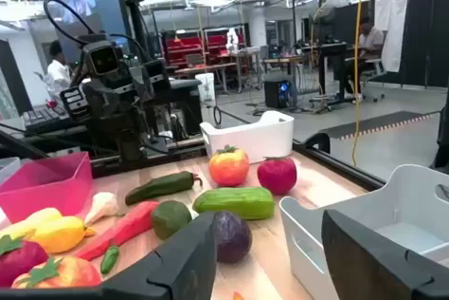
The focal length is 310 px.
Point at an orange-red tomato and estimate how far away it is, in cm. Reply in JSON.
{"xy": [229, 161], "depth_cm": 54.7}
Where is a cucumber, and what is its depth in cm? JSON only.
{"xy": [174, 183], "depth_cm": 56.6}
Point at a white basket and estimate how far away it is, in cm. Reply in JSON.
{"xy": [262, 137], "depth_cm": 65.8}
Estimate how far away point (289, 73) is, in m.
4.651
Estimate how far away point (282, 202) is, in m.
0.329
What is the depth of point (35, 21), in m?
3.842
